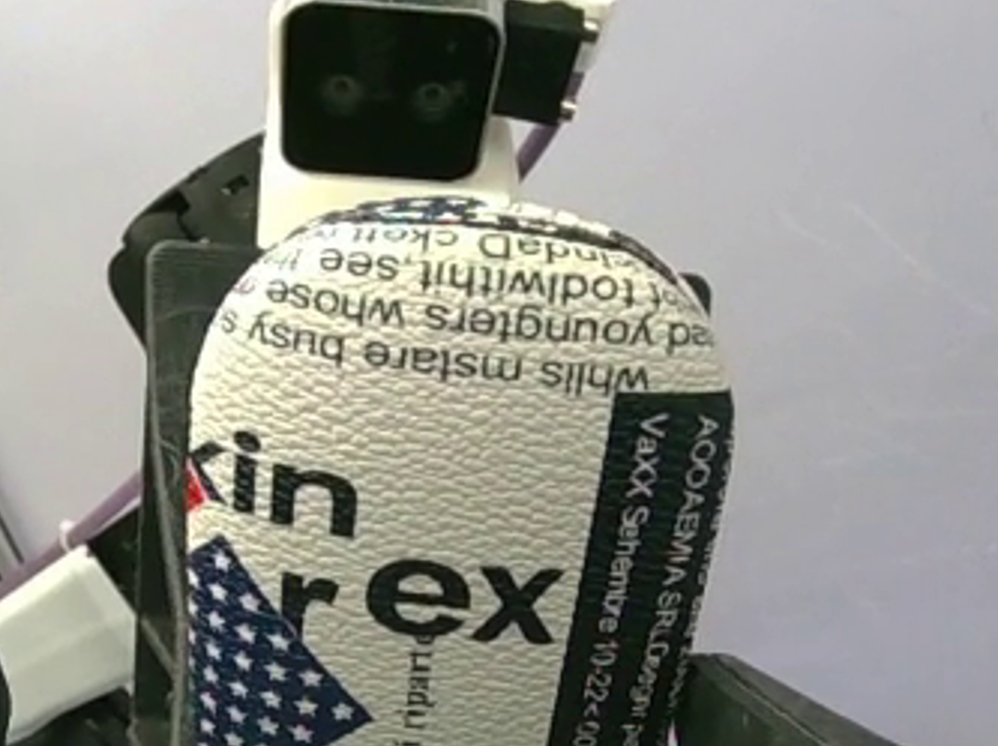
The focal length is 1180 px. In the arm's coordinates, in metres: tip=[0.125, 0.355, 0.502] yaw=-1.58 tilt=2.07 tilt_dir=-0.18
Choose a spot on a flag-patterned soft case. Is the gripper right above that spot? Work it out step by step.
Flag-patterned soft case: pixel (460, 402)
Spot straight below the gripper: (335, 678)
Error right in the picture ~ 0.025 m
Error up in the picture ~ -0.013 m (measured in the arm's xy plane; from this camera angle, the point appears above the landing spot)
Picture right, in the arm's axes = (cos(yaw), sin(yaw)) = (cos(-1.58), sin(-1.58)) = (-0.009, -1.000)
Picture up, in the arm's axes = (-sin(yaw), cos(yaw)) = (1.000, -0.009)
Move = error right * picture right + error up * picture up = 0.025 * (-0.009, -1.000) + (-0.013) * (1.000, -0.009) = (-0.013, -0.025) m
Goal = tip + move = (0.125, 0.355) + (-0.013, -0.025) = (0.112, 0.330) m
Distance to move = sqrt((-0.013)**2 + (-0.025)**2) = 0.028 m
Lined up (within 0.02 m)? 0.028 >= 0.02, so no
